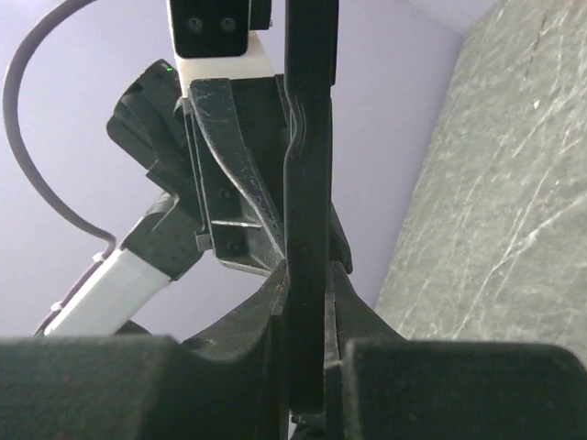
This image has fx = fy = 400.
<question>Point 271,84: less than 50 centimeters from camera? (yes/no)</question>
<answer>Yes.</answer>
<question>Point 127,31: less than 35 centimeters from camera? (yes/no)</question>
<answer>No.</answer>
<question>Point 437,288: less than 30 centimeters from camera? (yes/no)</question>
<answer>No.</answer>
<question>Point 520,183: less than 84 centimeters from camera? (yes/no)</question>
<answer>Yes.</answer>
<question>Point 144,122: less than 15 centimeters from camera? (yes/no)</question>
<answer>No.</answer>
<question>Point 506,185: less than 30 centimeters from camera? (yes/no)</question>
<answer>No.</answer>
